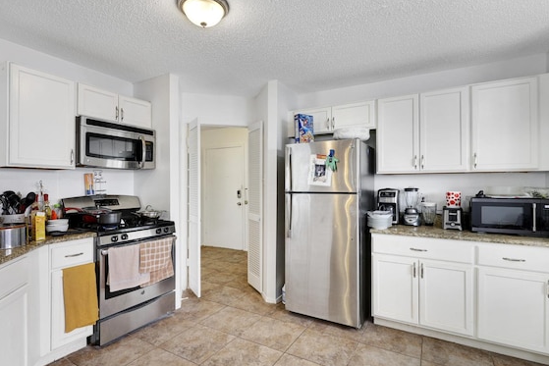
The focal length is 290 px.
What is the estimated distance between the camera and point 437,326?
2.46 m

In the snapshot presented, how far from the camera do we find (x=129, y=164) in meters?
2.80

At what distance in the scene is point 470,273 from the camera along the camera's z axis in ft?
7.72

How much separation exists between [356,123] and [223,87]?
155cm

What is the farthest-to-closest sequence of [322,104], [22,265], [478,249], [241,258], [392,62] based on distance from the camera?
[241,258]
[322,104]
[392,62]
[478,249]
[22,265]

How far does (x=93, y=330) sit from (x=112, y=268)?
1.62 feet

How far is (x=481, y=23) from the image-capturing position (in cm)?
215

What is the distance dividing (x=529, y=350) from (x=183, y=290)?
3.22 metres

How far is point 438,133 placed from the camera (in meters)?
2.78

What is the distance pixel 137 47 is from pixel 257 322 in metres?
2.67

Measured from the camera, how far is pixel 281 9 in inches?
76.4

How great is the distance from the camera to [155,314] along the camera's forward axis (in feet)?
8.64

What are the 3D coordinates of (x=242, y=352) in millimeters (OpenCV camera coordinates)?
(-254, 1312, 2233)

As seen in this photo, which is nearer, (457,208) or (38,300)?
(38,300)

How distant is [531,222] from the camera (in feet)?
7.69

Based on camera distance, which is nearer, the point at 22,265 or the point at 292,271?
the point at 22,265

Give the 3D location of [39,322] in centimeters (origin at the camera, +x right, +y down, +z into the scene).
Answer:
(-164, 97, 195)

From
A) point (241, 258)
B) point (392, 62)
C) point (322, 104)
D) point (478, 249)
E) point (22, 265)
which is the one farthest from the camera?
point (241, 258)

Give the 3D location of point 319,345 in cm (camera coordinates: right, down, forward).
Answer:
(36, 132, 237)

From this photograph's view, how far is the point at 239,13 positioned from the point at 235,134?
11.8ft

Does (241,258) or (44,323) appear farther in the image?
(241,258)

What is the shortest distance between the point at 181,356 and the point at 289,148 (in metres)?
1.99

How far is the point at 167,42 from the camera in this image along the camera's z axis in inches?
91.6
